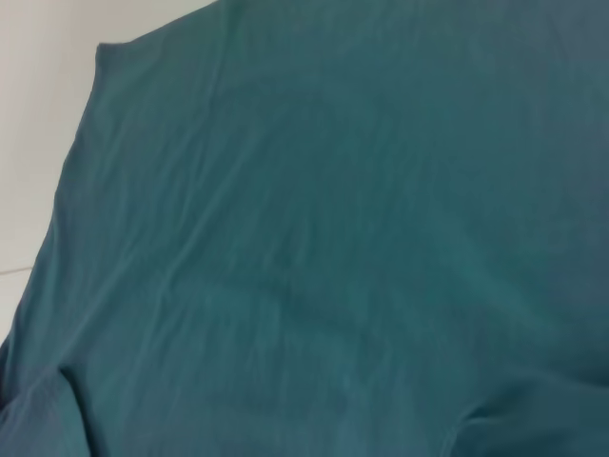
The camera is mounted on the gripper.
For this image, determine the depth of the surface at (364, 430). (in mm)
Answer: 310 millimeters or so.
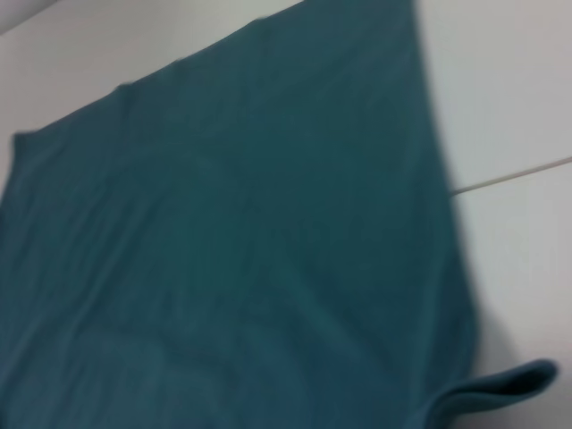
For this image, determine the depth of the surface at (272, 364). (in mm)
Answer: 367 millimeters or so.
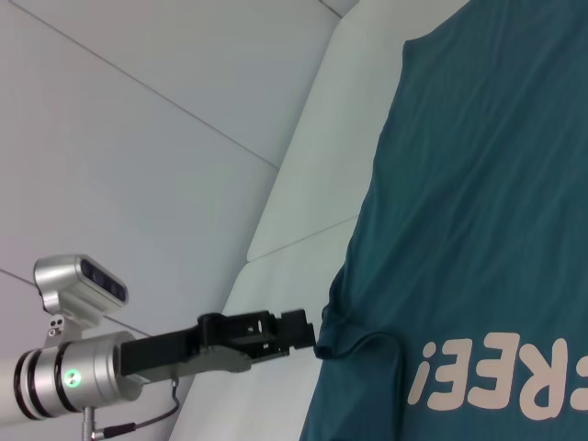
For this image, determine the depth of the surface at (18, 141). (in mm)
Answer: 860 millimeters or so.
